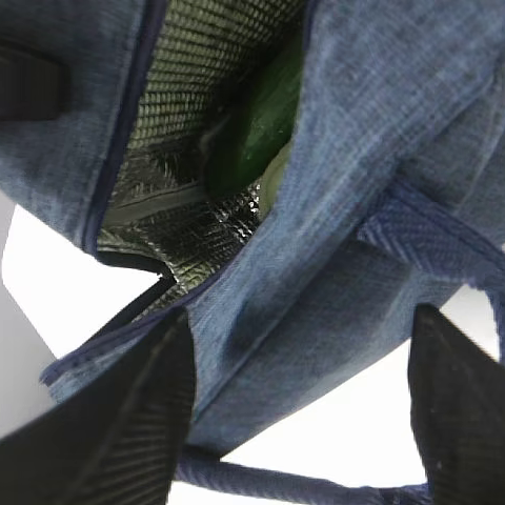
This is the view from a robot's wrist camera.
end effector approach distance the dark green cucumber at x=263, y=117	6 in.
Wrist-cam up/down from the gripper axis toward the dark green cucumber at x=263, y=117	Up.
